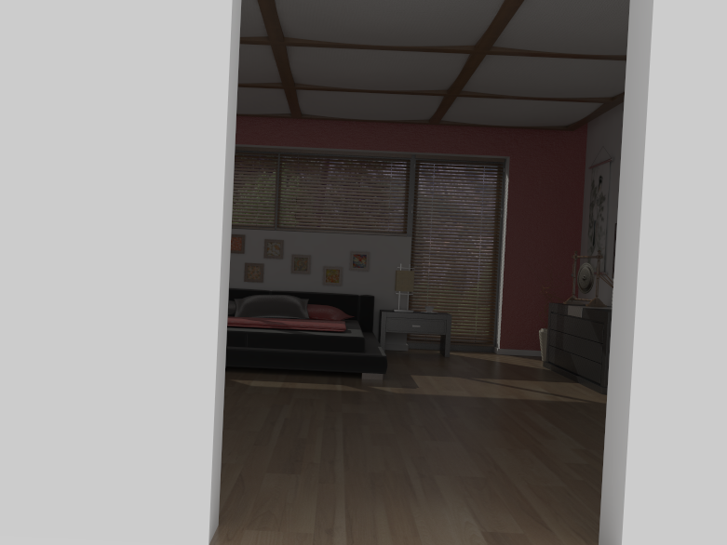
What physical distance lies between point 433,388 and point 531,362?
2511 mm

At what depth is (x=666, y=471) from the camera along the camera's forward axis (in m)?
2.42

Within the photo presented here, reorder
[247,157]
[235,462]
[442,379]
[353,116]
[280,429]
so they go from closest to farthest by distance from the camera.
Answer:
1. [235,462]
2. [280,429]
3. [442,379]
4. [353,116]
5. [247,157]

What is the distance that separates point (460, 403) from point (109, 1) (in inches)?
144

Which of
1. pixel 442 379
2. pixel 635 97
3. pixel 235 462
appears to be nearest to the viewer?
pixel 635 97

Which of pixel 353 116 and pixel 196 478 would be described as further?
pixel 353 116

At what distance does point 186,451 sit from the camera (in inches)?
93.4

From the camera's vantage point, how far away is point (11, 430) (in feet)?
7.73

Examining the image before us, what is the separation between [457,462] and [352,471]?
54 cm

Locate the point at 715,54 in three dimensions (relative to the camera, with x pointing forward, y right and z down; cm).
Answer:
(242, 100, -62)

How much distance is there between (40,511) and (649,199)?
78.2 inches

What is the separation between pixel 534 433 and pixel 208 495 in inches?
97.3

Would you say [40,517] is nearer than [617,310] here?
Yes

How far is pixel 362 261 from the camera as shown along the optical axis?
8.69 m

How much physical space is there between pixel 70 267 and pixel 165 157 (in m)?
0.42

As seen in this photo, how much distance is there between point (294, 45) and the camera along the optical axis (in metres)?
5.73

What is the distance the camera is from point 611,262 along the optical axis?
7.87 meters

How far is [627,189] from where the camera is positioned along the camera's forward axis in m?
2.53

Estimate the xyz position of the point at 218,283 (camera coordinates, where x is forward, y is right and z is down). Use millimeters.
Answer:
(2375, -421, 31)

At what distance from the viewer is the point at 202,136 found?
2.37 metres

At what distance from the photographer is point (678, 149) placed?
7.92 ft

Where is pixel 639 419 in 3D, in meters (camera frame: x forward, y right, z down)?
(2.41, 0.80, 0.43)

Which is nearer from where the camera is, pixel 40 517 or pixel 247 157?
pixel 40 517
